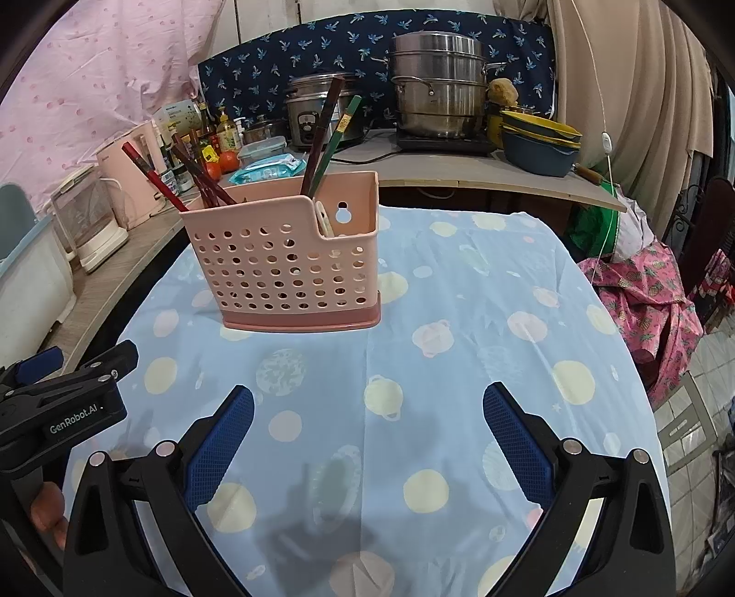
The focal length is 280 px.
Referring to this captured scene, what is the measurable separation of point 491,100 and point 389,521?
39.86 inches

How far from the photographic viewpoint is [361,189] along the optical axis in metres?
0.25

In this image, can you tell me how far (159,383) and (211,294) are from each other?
0.469 feet

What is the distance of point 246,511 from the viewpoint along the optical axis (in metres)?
0.17

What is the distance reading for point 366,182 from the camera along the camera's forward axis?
9.80 inches

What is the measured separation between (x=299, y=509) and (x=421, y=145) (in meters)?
0.79

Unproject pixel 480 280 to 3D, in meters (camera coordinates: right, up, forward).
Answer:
(0.139, 0.035, 0.336)

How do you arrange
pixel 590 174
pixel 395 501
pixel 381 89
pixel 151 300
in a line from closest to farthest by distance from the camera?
pixel 395 501, pixel 151 300, pixel 590 174, pixel 381 89

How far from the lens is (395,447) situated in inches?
8.03

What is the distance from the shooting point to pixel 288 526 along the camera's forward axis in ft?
0.52

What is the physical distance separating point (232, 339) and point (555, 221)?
827 mm

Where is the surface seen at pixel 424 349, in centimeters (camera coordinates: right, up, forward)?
(5.2, -3.9, 26.8)

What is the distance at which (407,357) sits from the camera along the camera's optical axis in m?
0.26

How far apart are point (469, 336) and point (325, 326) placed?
0.15m

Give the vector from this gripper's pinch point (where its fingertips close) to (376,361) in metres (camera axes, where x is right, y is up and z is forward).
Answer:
(0.006, -0.012, 0.134)

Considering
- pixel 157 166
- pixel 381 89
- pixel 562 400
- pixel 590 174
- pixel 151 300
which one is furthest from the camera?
pixel 381 89

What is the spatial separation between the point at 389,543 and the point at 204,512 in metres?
0.15

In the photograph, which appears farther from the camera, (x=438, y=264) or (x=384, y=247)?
(x=384, y=247)

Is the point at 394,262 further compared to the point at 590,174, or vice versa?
the point at 590,174

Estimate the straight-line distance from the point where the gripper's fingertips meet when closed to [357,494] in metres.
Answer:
0.11

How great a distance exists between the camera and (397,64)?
0.55m

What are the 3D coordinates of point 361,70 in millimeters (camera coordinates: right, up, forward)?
(-30, 882, 781)

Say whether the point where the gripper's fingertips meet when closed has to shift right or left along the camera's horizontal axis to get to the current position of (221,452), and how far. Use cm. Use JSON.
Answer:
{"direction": "left", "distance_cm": 4.9}

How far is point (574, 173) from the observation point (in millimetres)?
624

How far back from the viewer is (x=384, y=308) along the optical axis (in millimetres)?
312

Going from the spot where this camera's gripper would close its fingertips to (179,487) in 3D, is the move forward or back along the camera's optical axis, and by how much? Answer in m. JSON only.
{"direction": "back", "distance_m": 0.078}

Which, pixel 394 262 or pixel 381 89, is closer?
pixel 394 262
